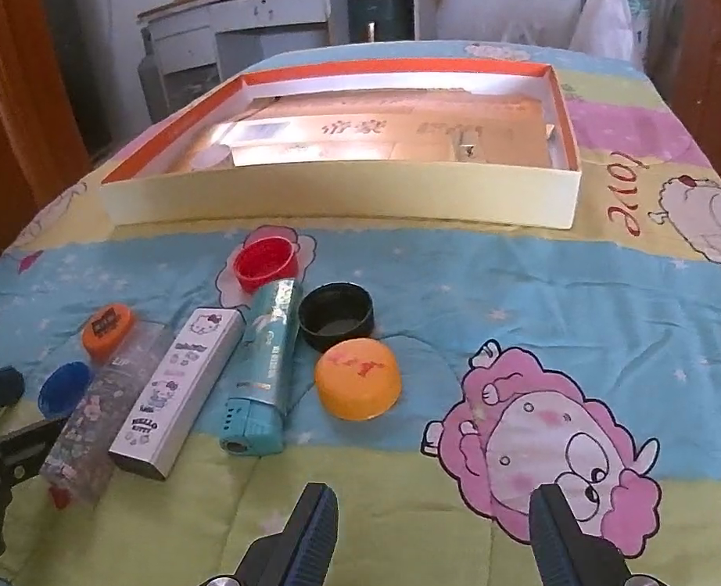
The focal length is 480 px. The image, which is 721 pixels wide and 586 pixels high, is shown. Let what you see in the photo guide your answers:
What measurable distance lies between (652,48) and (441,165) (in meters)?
1.60

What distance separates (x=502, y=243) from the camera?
0.23m

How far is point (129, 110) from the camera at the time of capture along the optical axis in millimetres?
2589

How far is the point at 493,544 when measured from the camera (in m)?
0.12

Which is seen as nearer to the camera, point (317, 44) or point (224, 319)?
point (224, 319)

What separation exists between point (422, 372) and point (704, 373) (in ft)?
0.37

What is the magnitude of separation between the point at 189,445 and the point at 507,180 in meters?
0.18

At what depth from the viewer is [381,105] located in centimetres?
39.1

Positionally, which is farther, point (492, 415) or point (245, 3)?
point (245, 3)

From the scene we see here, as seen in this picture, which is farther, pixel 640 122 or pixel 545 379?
pixel 640 122

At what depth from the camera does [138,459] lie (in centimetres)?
14.9

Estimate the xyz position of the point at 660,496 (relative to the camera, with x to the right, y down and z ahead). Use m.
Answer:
(0.094, 0.062, 0.120)

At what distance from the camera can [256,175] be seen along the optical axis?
0.26 m

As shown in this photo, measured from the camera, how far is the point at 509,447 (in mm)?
144

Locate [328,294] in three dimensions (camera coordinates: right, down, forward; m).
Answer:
(-0.013, 0.001, 0.198)

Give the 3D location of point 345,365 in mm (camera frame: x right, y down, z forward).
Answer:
(-5, 25, 165)

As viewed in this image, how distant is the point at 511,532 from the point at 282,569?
3.02 inches

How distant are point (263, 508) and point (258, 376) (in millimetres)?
47

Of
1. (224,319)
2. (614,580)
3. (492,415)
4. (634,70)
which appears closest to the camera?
(614,580)

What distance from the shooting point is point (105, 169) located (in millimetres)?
402

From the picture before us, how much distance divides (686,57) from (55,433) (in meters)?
1.20

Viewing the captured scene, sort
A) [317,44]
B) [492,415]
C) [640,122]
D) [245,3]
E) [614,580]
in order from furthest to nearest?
[317,44]
[245,3]
[640,122]
[492,415]
[614,580]

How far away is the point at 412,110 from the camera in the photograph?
0.37 m
